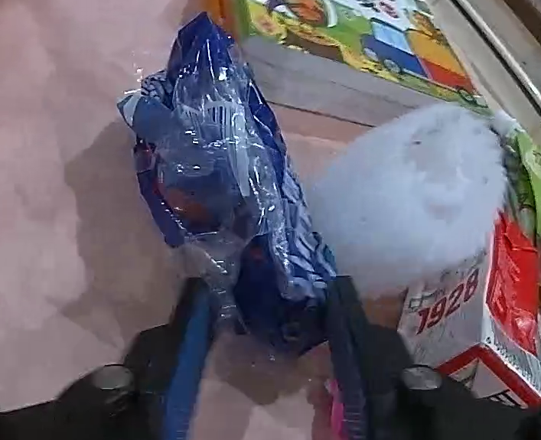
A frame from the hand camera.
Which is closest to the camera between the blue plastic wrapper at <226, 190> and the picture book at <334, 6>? the blue plastic wrapper
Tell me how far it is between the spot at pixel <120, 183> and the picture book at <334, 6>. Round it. 15 centimeters
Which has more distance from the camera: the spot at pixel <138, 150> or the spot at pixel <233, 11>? the spot at pixel <233, 11>
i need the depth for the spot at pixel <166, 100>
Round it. 13 centimeters
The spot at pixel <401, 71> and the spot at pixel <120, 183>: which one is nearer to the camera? the spot at pixel <120, 183>
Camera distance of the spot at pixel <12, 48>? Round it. 15 centimeters
